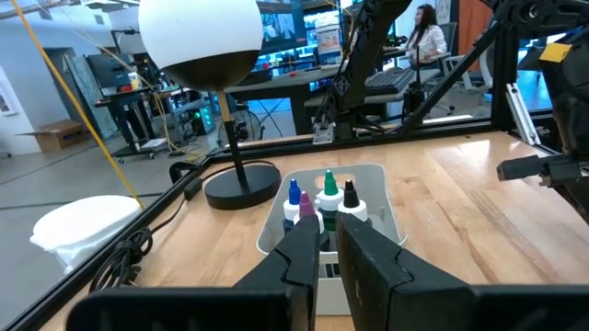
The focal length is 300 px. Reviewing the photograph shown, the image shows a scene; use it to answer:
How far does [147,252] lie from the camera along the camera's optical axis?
0.420m

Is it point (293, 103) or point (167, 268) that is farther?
point (293, 103)

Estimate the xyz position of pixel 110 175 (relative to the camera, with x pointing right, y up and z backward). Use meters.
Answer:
(-2.161, -0.077, -3.437)

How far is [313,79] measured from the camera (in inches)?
45.80

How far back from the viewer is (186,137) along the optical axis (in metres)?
4.255

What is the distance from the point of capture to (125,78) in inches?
152.54

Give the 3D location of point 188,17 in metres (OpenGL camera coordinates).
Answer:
(-0.156, 0.218, -0.425)

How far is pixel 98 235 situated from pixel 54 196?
8.883 ft

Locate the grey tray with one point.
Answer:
(382,198)

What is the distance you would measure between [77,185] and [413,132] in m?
3.776

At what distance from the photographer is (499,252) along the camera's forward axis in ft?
1.096

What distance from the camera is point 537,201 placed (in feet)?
1.346

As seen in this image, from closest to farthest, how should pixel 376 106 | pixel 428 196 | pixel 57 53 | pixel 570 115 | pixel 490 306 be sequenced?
pixel 490 306 < pixel 570 115 < pixel 428 196 < pixel 376 106 < pixel 57 53

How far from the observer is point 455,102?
326.3cm

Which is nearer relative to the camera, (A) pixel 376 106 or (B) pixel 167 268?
(B) pixel 167 268

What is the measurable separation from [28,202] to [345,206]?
3.930m

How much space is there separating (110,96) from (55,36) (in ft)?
4.744

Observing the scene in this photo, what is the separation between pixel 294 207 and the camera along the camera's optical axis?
30.0cm
